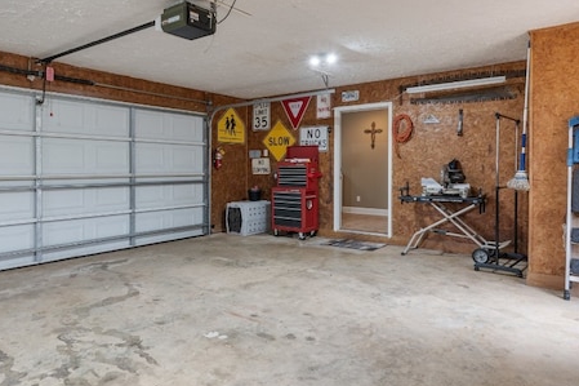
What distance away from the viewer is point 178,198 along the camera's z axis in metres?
6.55

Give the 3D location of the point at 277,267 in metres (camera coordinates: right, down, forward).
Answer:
(-0.14, 0.87, 4.80)

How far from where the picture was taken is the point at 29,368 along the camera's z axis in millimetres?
2357

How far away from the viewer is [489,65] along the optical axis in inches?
207

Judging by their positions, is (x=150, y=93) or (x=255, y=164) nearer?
(x=150, y=93)

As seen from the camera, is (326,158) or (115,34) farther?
(326,158)

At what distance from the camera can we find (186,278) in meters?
4.31

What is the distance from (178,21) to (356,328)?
2.60 metres

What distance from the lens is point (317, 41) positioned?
421 centimetres

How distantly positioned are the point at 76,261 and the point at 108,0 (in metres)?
3.34

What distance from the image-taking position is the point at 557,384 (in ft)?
7.44

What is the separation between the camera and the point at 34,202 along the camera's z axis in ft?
15.9

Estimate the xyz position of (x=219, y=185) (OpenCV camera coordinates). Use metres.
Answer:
(-1.27, -0.15, 7.24)

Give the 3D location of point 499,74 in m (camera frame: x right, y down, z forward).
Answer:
(2.69, -1.53, 5.18)

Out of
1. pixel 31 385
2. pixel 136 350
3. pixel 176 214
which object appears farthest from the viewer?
pixel 176 214

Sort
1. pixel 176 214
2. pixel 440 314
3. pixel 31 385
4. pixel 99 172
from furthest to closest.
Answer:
pixel 176 214, pixel 99 172, pixel 440 314, pixel 31 385

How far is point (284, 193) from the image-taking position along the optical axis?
6.75 m

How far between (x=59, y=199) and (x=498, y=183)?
553cm

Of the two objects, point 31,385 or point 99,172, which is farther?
point 99,172

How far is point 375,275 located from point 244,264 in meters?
1.57

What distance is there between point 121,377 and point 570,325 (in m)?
3.09

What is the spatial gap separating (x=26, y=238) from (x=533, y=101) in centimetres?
576

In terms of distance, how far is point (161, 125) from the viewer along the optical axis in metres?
6.24
